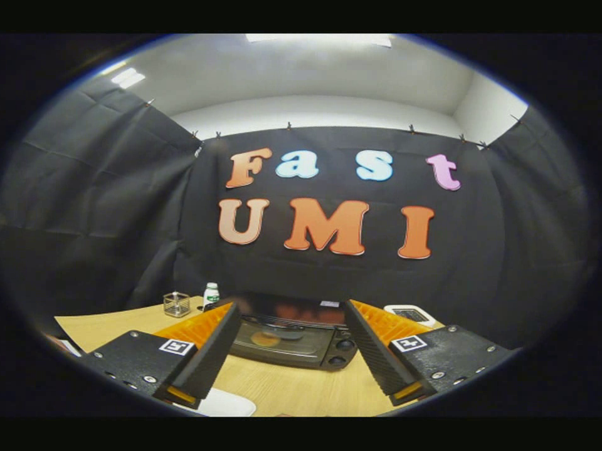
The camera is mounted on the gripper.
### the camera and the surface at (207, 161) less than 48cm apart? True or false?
false

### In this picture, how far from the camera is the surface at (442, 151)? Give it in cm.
87.3

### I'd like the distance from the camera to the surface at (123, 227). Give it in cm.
72.8

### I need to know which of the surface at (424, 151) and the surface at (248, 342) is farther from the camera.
surface at (424, 151)

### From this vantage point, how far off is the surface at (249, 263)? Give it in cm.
104.5

